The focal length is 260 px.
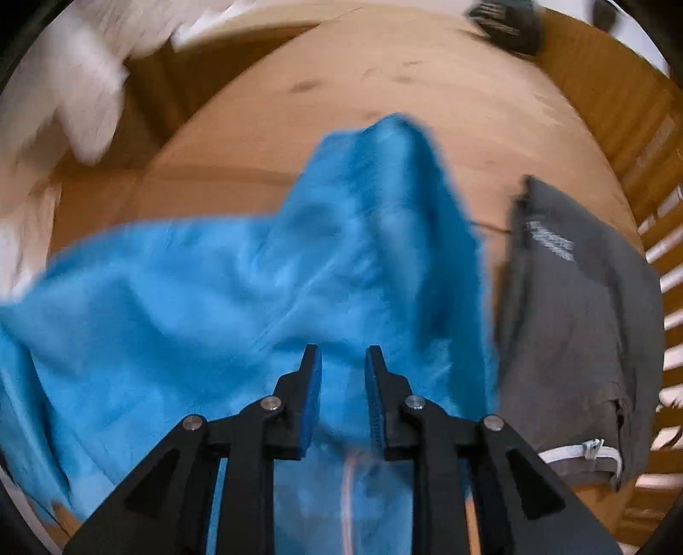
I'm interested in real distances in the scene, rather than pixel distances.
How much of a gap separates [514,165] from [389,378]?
244 millimetres

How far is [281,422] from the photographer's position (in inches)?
2.84

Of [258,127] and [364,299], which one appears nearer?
[364,299]

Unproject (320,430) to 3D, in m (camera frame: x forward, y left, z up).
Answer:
(0.126, 0.013, -0.077)

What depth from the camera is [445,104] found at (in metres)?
0.238

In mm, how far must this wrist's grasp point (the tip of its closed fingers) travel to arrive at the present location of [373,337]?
22

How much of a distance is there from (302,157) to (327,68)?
218mm

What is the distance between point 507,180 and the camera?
19.2 centimetres

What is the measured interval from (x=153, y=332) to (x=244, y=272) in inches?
3.14

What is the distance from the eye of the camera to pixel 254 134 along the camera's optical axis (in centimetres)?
21.9

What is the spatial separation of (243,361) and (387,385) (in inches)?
3.63

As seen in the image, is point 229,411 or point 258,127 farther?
point 258,127

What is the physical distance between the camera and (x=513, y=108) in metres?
0.250

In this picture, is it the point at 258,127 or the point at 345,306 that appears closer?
the point at 345,306

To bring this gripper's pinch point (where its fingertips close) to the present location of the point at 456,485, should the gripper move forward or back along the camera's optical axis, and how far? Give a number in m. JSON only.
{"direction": "back", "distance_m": 0.085}

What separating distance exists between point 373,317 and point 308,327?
0.037m

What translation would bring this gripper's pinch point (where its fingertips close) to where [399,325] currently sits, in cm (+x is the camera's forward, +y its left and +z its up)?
(1.5, -3.0, 1.5)

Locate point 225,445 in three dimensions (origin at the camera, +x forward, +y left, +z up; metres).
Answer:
(0.062, 0.035, -0.048)

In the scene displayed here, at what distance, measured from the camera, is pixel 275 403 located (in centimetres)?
7.6

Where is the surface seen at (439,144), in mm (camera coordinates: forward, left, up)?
(207, -89, 132)

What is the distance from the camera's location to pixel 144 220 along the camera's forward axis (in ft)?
0.615

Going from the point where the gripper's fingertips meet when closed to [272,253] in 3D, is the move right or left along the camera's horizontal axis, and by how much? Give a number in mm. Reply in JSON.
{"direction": "left", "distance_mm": 46}

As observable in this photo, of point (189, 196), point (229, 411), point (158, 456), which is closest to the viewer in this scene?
point (158, 456)

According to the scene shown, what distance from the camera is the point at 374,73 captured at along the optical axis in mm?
268

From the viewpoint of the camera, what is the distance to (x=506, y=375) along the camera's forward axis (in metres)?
0.127

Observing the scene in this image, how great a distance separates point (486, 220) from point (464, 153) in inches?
3.08

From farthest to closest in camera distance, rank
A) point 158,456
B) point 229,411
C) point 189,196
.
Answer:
point 189,196, point 229,411, point 158,456
